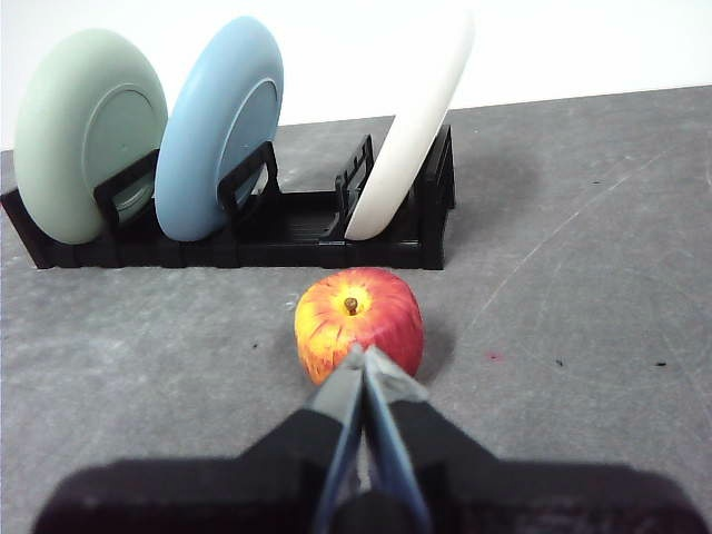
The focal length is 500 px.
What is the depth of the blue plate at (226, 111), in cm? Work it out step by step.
True size ≈ 18.1 cm
Edge pixels: (167, 235), (268, 32)
Size in the image = √((268 - 167)² + (235 - 32)²) = 227 px
Depth = focal length · true size / size in the image = 500 · 18.1 / 227 = 39.9 cm
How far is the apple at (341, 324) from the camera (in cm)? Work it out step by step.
True size ≈ 6.8 cm
Edge pixels: (294, 329), (421, 318)
Size in the image = √((421 - 294)² + (329 - 318)²) = 127 px
Depth = focal length · true size / size in the image = 500 · 6.8 / 127 = 26.8 cm
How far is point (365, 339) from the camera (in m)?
0.249
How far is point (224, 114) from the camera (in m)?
0.362
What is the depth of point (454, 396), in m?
0.283
